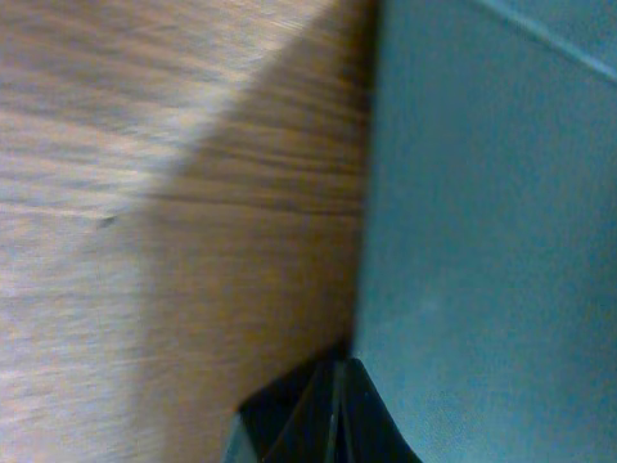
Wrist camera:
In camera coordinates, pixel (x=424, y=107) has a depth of 5 inches.
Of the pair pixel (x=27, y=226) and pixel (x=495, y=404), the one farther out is pixel (x=495, y=404).
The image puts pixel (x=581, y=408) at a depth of 7 inches.
